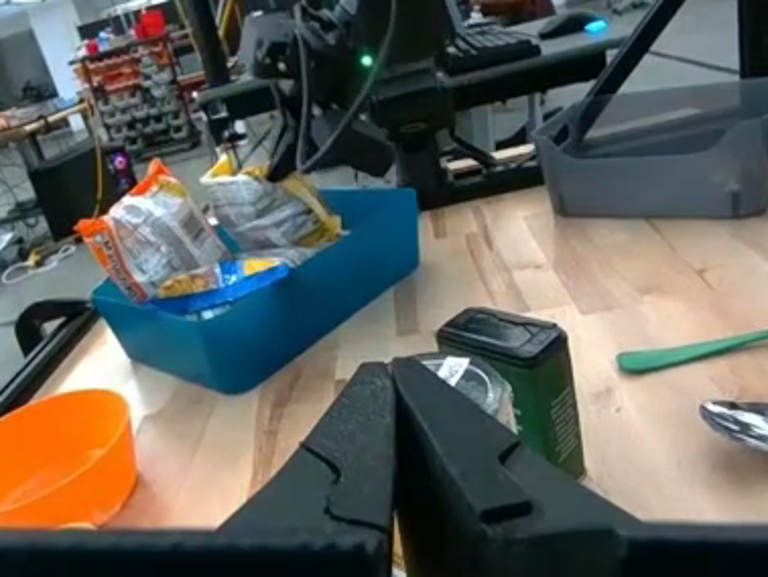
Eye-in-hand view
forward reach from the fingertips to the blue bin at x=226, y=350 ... 32 centimetres
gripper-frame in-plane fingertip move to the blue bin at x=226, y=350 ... left: 8 centimetres / down: 16 centimetres
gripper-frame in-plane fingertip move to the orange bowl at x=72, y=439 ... left: 18 centimetres / down: 20 centimetres
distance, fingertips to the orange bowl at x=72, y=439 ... 39 centimetres
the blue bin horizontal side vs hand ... left
